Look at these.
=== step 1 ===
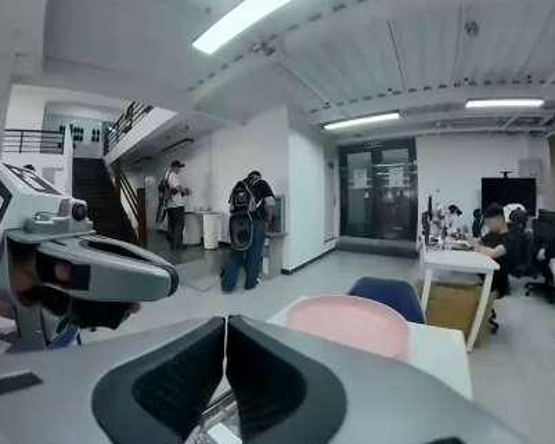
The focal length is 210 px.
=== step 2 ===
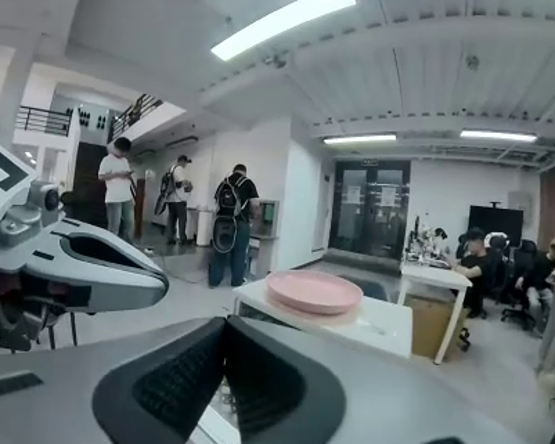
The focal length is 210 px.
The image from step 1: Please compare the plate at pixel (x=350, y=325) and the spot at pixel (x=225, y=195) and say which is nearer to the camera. The plate at pixel (x=350, y=325).
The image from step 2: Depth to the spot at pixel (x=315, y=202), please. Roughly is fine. 15 feet.
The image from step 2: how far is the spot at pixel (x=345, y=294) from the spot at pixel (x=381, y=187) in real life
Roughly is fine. 17 feet.
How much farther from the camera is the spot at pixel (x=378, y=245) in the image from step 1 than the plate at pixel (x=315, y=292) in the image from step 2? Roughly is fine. 15 feet.
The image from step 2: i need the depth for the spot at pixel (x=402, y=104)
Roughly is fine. 9 feet.
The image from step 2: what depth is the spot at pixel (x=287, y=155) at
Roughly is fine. 11 feet.
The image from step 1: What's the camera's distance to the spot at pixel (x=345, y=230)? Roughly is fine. 18 feet.
